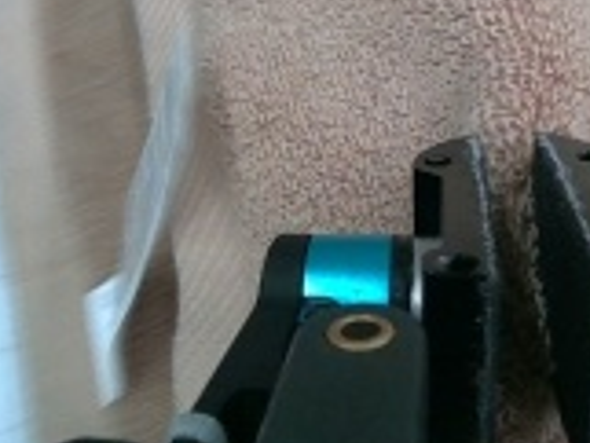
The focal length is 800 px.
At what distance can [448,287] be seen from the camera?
0.268 feet

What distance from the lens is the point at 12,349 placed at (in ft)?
0.67

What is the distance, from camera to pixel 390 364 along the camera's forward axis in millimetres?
69

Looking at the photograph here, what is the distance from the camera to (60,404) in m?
0.19

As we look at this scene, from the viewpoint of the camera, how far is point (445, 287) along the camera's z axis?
82mm

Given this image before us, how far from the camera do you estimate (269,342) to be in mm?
83

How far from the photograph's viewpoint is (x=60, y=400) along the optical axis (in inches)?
7.45
